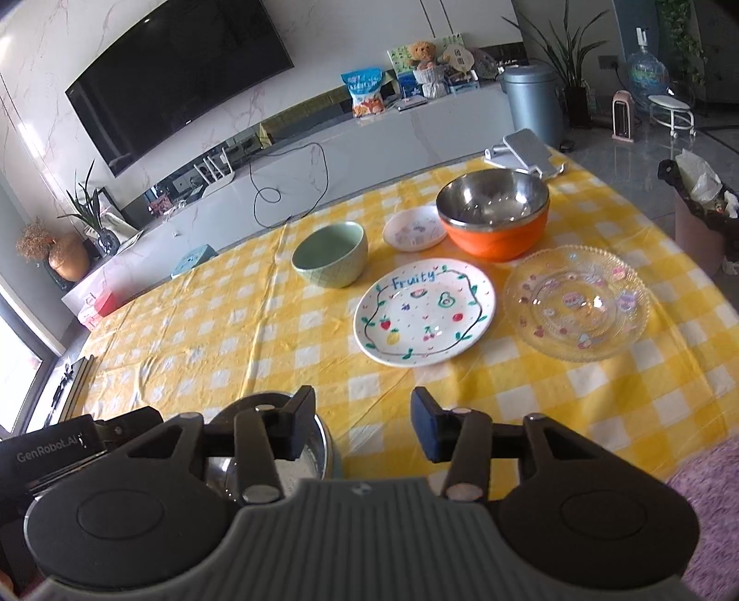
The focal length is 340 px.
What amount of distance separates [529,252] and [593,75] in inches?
78.62

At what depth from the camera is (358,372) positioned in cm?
32.5

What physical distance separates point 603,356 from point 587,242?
15.8 cm

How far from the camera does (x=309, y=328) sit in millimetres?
395

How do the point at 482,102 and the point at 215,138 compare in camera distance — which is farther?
the point at 215,138

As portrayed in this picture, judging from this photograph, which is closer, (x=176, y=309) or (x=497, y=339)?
(x=497, y=339)

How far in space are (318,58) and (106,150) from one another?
1258mm

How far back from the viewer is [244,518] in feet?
0.155

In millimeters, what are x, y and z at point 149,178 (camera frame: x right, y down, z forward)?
(-1252, -776, 1626)

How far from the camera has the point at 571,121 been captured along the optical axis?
135.0cm

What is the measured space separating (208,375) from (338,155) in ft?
4.293

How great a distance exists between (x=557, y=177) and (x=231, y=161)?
5.361 feet

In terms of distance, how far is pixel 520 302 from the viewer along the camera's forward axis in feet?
0.982

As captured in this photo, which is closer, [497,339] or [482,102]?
[497,339]

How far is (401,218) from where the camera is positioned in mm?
468

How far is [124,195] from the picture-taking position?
5.467ft

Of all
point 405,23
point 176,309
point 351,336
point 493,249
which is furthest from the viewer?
point 405,23

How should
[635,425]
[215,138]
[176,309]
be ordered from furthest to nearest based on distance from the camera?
[215,138], [176,309], [635,425]

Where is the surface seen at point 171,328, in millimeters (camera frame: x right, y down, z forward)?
(-331, 28, 528)

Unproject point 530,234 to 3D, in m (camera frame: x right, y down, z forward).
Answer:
(0.163, -0.076, 0.306)

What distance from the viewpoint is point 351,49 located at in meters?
1.298

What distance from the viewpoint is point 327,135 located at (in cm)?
143.2

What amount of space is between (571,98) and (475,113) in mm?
563
